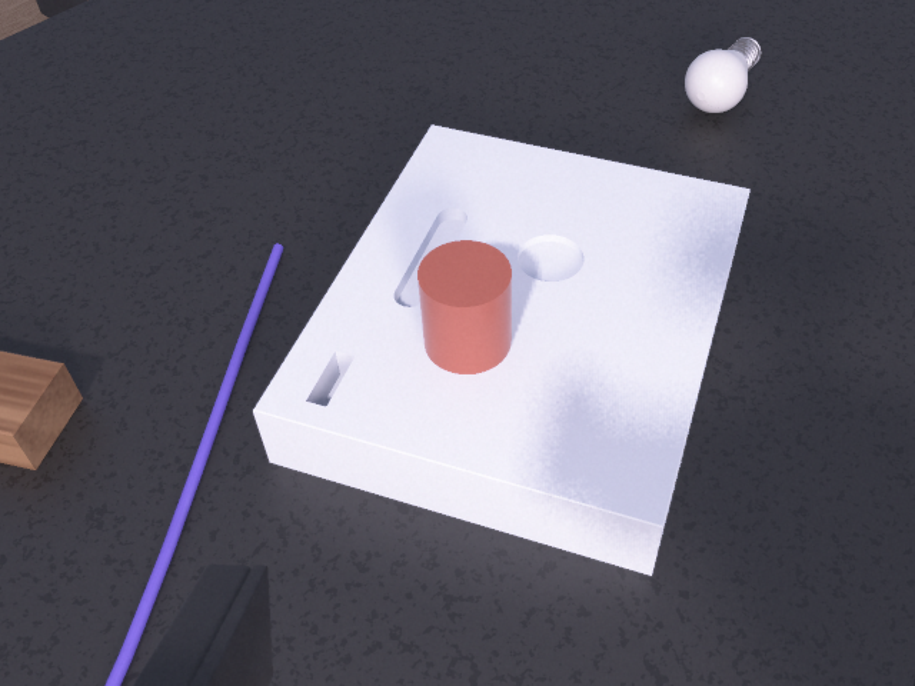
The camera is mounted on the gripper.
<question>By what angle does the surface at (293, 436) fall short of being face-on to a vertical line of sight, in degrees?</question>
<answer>90 deg.</answer>
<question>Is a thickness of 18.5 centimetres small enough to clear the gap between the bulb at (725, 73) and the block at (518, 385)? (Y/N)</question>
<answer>N.</answer>
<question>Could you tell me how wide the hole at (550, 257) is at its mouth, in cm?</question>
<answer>2.8 centimetres.</answer>
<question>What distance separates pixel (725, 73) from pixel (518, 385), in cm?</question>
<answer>23.8 centimetres.</answer>
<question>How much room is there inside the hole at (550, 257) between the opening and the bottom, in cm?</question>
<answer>0.4 centimetres.</answer>
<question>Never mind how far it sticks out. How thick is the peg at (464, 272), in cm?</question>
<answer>3.4 centimetres.</answer>
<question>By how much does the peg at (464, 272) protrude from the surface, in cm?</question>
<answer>3.8 centimetres.</answer>
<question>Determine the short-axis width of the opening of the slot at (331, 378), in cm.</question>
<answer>0.9 centimetres.</answer>
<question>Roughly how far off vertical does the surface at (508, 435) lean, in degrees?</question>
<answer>90 deg.</answer>
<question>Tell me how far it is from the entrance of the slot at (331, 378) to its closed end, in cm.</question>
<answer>1.5 centimetres.</answer>
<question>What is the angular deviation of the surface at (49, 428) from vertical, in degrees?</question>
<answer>0 deg.</answer>
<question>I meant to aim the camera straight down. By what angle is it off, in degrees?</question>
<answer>41 deg.</answer>
